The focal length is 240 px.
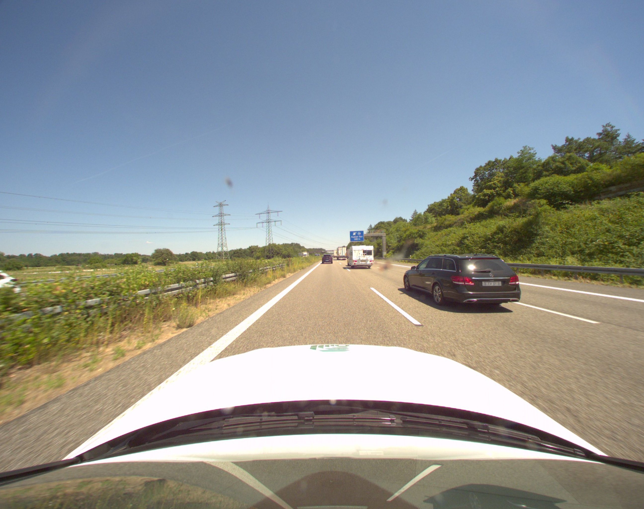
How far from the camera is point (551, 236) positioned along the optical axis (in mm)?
19697

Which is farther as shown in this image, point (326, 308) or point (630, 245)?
point (630, 245)

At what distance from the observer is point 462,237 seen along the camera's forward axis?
32.6m

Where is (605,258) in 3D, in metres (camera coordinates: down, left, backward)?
(0.31, -16.42, -14.19)

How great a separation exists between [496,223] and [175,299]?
3623cm

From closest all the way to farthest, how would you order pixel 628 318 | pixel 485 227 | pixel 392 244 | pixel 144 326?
1. pixel 144 326
2. pixel 628 318
3. pixel 485 227
4. pixel 392 244

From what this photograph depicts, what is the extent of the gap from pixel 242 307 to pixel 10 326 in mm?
4351

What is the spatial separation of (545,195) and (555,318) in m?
27.8

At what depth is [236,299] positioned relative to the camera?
8.51 metres

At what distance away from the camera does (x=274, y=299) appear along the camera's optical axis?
829 centimetres

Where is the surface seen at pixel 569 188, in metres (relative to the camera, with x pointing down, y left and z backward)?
(-6.17, -23.34, -23.16)

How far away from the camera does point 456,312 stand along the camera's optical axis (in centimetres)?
615

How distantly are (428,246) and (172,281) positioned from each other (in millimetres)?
41208

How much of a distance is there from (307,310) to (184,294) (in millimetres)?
3821

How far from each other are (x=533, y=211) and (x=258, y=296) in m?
24.1

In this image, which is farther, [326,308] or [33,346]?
[326,308]

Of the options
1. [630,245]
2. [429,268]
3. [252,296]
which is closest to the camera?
[429,268]

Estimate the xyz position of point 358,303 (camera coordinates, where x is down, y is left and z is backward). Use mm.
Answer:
(1539, -992, -7394)

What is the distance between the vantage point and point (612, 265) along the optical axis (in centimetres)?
1308

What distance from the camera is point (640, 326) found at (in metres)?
4.73

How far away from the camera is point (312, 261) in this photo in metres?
48.1

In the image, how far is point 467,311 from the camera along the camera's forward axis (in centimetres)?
578

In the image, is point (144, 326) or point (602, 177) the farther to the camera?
point (602, 177)
